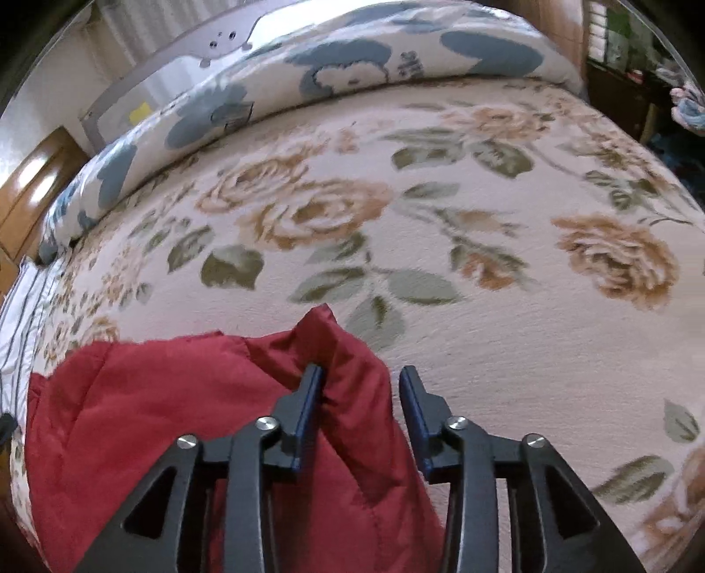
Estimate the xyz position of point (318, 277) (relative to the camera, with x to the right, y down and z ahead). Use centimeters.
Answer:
(-3.2, -2.0, 21.7)

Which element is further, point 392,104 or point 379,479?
point 392,104

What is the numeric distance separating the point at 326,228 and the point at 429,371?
0.158 meters

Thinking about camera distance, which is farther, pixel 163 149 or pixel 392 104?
pixel 163 149

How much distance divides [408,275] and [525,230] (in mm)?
117

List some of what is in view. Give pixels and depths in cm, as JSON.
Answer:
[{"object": "garment", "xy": [348, 366], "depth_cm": 12.4}]

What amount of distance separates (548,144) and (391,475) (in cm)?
41.2

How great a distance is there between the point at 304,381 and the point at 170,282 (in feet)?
0.839

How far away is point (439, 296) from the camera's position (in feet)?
0.607

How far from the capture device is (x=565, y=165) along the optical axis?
23.1cm

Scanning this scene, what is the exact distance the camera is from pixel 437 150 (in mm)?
278

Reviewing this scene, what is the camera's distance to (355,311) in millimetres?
194

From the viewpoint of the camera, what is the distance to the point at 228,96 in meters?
0.411

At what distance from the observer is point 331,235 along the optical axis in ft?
0.780

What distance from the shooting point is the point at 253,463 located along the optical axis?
61 millimetres

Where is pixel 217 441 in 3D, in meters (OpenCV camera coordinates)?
(-0.047, 0.046, 0.072)

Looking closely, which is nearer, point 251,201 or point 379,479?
point 379,479

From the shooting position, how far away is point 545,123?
0.284 meters
